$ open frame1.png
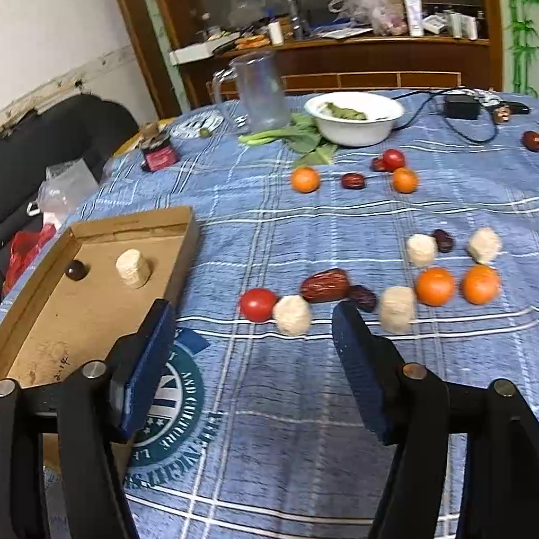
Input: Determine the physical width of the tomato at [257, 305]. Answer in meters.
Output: ~0.028 m
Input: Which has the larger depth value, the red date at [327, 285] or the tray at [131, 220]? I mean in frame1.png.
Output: the tray
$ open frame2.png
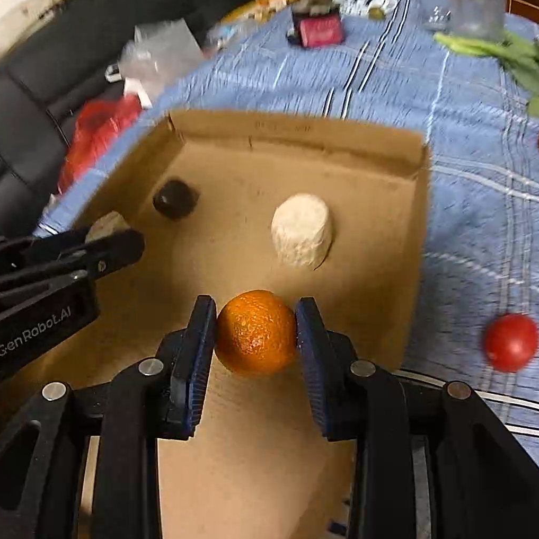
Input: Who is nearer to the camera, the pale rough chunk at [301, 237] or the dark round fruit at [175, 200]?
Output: the pale rough chunk
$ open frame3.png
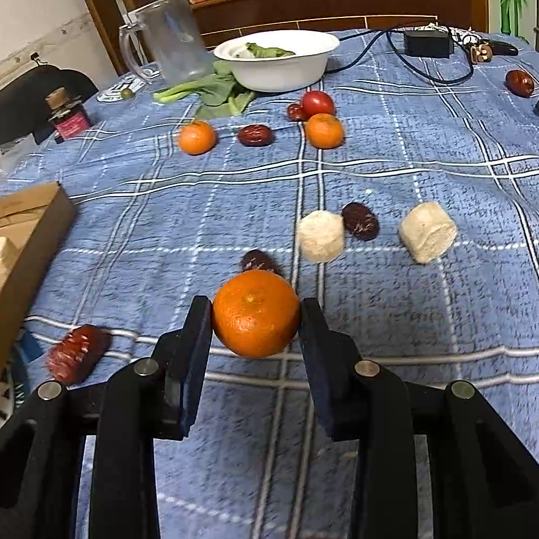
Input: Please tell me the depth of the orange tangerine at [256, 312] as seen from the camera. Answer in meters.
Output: ~0.106 m
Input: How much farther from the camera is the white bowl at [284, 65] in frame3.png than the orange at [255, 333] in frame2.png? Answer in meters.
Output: 0.211 m
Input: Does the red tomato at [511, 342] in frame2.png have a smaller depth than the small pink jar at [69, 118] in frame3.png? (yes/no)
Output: yes
